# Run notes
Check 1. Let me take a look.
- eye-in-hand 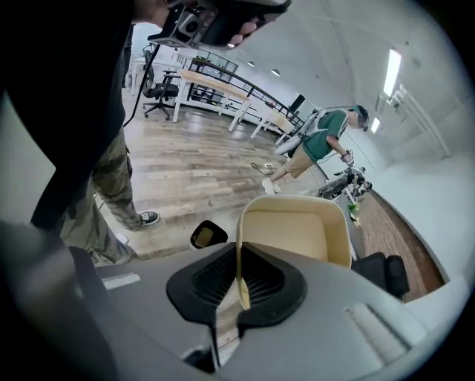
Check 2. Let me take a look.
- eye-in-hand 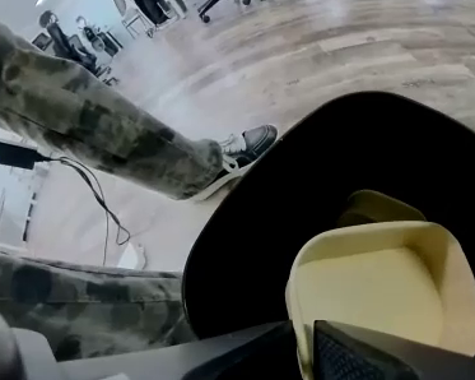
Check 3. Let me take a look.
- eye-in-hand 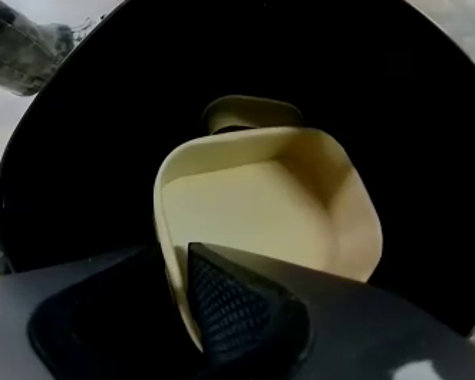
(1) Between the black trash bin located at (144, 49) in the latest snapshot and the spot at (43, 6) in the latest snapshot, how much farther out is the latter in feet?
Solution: 0.7 ft
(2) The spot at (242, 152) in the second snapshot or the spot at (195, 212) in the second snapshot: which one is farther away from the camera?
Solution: the spot at (195, 212) in the second snapshot
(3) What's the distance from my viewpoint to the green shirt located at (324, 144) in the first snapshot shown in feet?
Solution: 3.1 ft
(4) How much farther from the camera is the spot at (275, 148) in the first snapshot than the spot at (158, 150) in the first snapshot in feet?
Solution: 5.9 ft
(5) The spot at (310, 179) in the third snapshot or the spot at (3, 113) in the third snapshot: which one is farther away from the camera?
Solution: the spot at (3, 113) in the third snapshot
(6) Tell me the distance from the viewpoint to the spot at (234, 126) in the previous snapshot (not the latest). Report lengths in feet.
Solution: 1.9 ft
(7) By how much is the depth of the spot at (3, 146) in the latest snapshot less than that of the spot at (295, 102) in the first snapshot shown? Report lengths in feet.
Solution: 15.2 ft
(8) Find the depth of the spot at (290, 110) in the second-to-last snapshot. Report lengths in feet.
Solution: 1.7 ft
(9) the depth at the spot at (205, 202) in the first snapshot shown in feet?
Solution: 3.6 ft
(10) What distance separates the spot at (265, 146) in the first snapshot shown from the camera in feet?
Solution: 8.6 ft
